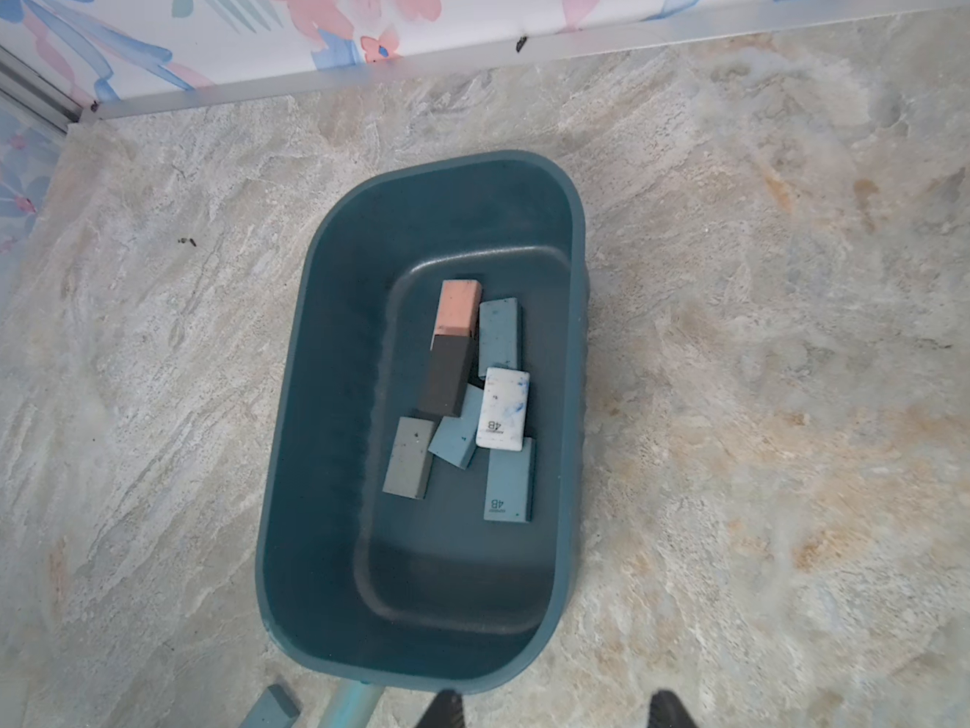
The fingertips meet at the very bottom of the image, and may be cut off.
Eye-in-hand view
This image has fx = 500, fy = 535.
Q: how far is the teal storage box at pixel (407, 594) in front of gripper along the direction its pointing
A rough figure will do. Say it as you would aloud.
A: one hundred fifty-seven millimetres
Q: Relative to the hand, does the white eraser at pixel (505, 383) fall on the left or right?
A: left
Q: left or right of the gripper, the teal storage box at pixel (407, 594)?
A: left
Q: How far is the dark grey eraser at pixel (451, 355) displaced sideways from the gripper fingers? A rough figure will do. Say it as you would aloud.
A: sixty-five millimetres to the left
